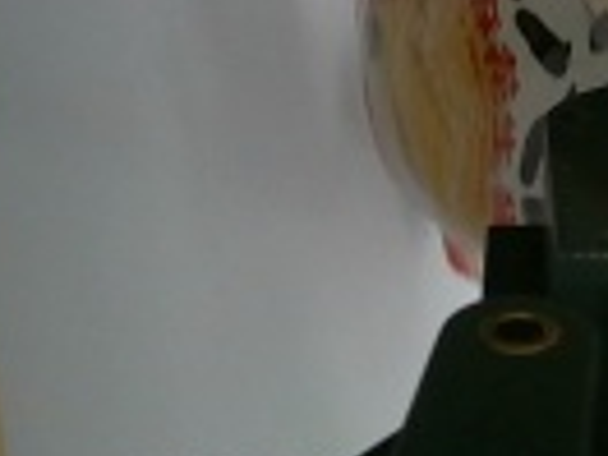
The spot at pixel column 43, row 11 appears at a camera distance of 244 millimetres.
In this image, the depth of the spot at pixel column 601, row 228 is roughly 76 millimetres.
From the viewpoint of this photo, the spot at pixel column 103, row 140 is 244 millimetres away.
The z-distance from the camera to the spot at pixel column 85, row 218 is 245 millimetres.
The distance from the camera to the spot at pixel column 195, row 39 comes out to 243 millimetres.
